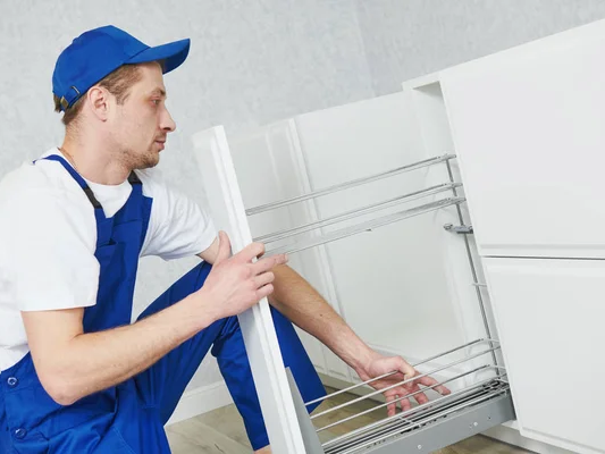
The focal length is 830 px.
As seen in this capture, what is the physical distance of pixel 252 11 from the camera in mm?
3020

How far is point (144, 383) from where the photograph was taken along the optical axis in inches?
65.0

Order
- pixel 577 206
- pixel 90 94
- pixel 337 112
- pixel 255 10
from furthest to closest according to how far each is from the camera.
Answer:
pixel 255 10, pixel 337 112, pixel 90 94, pixel 577 206

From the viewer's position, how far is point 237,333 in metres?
1.78

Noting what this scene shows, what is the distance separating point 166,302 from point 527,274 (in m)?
0.78

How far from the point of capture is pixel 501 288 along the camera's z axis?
150 centimetres

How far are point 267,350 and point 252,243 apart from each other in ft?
0.58

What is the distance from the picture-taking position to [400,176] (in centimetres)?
224

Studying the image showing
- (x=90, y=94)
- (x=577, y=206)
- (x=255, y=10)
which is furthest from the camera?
(x=255, y=10)

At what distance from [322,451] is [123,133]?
685 mm

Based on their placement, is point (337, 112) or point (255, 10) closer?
point (337, 112)

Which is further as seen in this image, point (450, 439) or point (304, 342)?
point (304, 342)

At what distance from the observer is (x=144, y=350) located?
138 centimetres

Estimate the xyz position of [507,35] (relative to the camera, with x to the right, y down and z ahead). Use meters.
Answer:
(0.62, -0.58, 2.50)

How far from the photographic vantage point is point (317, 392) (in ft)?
5.67

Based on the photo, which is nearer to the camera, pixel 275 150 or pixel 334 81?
pixel 275 150

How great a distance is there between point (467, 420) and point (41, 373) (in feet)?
2.54

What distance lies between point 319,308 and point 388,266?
56cm

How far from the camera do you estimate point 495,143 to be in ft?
4.65

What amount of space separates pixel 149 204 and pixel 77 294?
38 cm

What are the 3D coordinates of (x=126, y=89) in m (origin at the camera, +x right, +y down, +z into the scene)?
(-0.33, -0.26, 1.53)

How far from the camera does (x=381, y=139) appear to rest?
2.20 m

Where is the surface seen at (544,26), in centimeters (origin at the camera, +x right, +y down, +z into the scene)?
(69, -57, 236)
